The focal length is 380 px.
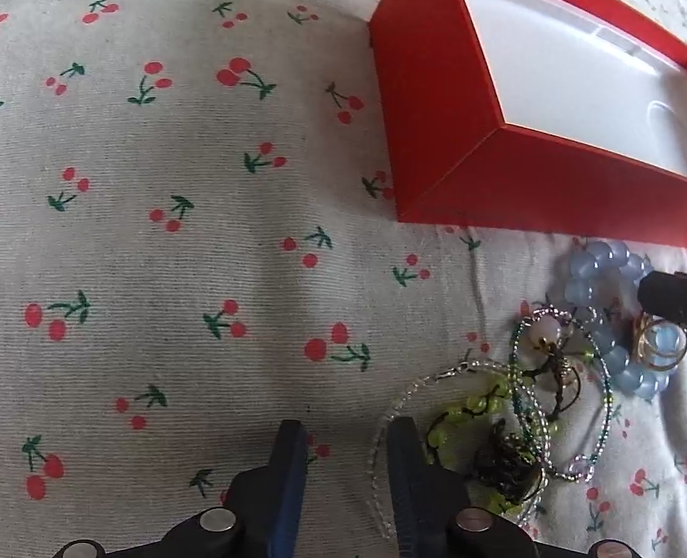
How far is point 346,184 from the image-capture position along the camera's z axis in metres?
0.141

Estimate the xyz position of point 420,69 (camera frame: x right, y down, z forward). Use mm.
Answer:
(23, -65, 128)

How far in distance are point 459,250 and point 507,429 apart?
0.061m

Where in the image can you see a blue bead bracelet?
(600, 268)

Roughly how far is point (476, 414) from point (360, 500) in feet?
0.142

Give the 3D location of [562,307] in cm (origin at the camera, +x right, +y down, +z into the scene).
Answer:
(8.3, 1.0, 15.8)

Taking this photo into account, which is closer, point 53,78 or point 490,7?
point 53,78

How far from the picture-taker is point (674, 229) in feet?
0.542

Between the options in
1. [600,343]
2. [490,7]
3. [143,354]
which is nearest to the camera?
[143,354]

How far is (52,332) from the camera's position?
0.105 m

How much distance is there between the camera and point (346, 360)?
126mm

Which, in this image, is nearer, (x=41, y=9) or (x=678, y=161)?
(x=41, y=9)

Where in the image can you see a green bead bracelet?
(476, 407)

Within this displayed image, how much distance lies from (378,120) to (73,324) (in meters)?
0.117

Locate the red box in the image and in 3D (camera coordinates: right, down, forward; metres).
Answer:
(549, 188), at (0.062, -0.028, 0.125)

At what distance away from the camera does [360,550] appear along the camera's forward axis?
4.43 inches

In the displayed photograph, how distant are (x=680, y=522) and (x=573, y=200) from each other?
6.09 inches

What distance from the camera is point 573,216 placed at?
14.9 centimetres

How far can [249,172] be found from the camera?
13.1cm

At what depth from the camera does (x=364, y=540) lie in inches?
4.48

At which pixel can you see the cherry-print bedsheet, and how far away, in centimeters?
[135, 169], 12.1 centimeters
